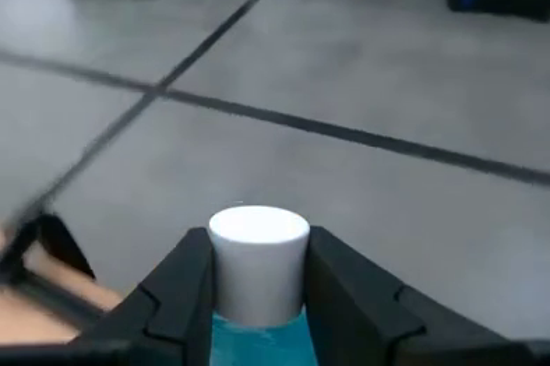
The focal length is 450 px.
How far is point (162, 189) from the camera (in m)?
1.66
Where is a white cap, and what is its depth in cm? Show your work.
Pixel: (258, 232)
Edge pixels: (258, 207), (258, 326)
Span in the image = 326 - 207 = 119 px
Physical span ~ 2.6 cm
Depth = focal length * physical span / span in the image = 450 * 2.6 / 119 = 9.8 cm
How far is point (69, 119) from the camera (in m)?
2.06
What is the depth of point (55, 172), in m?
1.81
